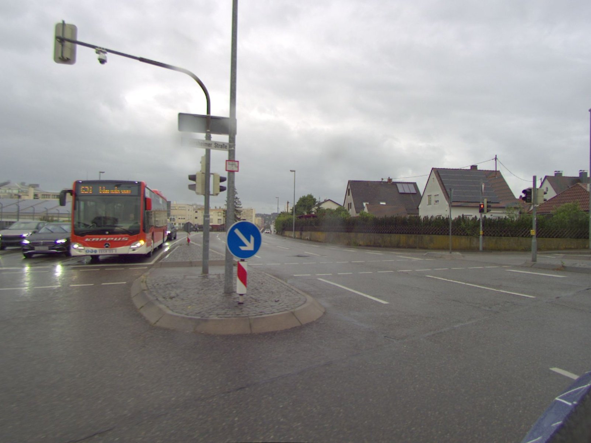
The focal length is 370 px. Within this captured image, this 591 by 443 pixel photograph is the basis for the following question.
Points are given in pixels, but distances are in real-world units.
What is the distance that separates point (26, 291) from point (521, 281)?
11.2m

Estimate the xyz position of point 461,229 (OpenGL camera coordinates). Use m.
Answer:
(10.70, -0.47, -24.45)

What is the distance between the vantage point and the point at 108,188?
1287 centimetres

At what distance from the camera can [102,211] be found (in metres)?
14.2

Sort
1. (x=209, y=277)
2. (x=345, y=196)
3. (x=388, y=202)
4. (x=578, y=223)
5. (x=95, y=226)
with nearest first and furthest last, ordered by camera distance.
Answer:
(x=209, y=277)
(x=95, y=226)
(x=578, y=223)
(x=388, y=202)
(x=345, y=196)

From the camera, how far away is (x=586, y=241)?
2253 centimetres

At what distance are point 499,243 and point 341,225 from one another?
11.9 meters

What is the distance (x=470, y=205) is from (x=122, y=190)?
4211 centimetres

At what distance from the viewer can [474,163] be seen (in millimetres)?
49737

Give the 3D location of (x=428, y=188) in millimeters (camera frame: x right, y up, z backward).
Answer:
(17634, 4262, -50160)

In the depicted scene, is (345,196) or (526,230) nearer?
(526,230)

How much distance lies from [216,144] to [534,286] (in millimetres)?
7478

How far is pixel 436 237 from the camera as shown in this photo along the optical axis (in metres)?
24.9

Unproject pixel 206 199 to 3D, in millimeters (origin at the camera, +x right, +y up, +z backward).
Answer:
(-2527, 615, -10245)

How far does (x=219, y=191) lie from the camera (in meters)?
10.3

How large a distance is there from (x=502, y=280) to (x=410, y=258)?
617cm

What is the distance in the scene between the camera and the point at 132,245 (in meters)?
12.9

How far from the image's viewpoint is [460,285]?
28.4 ft

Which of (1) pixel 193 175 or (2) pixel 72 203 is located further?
(2) pixel 72 203

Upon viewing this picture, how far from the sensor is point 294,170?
45093 millimetres

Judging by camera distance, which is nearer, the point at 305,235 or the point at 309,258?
the point at 309,258

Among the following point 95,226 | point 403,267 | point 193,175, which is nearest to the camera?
point 193,175

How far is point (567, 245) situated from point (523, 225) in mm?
2447
